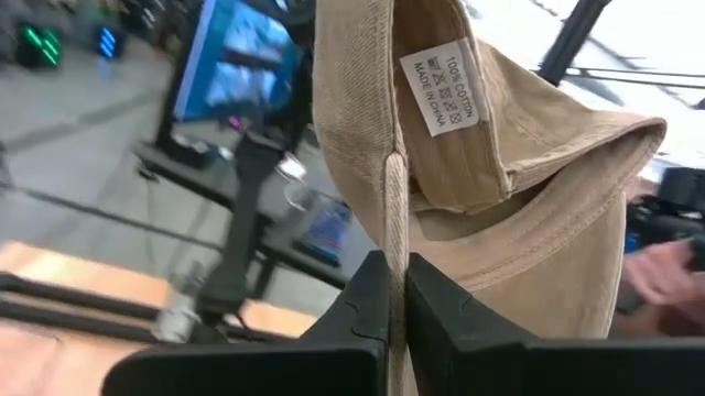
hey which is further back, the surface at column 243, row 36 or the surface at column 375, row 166 surface at column 243, row 36
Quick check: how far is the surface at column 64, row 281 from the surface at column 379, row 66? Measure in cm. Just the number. 79.9
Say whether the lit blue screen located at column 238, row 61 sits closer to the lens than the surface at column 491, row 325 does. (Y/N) N
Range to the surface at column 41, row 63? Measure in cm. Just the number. 397.9
